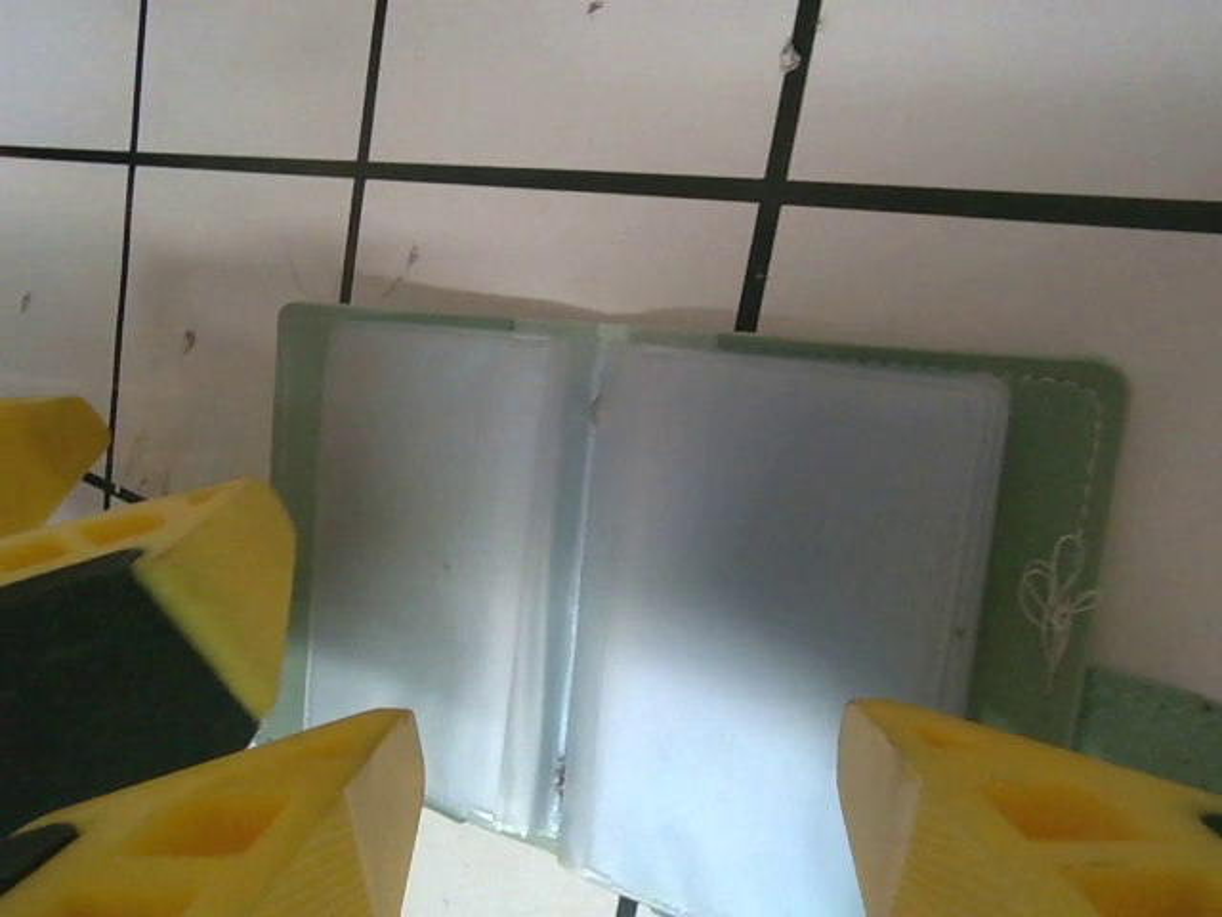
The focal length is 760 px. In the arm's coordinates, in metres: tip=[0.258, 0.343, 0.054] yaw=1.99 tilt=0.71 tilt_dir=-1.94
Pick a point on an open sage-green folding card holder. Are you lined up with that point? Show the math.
Open sage-green folding card holder: at (667, 574)
Going straight down, the gripper lands at: (749, 670)
Error right in the picture ≈ -0.016 m
Error up in the picture ≈ 0.016 m
Picture right, in the arm's axes = (cos(yaw), sin(yaw)) = (cos(1.99), sin(1.99)) = (-0.407, 0.913)
Picture up, in the arm's axes = (-sin(yaw), cos(yaw)) = (-0.913, -0.407)
Move = error right · picture right + error up · picture up = -0.016 · (-0.407, 0.913) + 0.016 · (-0.913, -0.407) = (-0.008, -0.021) m
New position = tip + move = (0.258, 0.343) + (-0.008, -0.021) = (0.250, 0.322) m
Length of the move = √((-0.008)² + (-0.021)²) = 0.022 m
Lined up (within 0.02 m)? 0.022 ≥ 0.02, so no
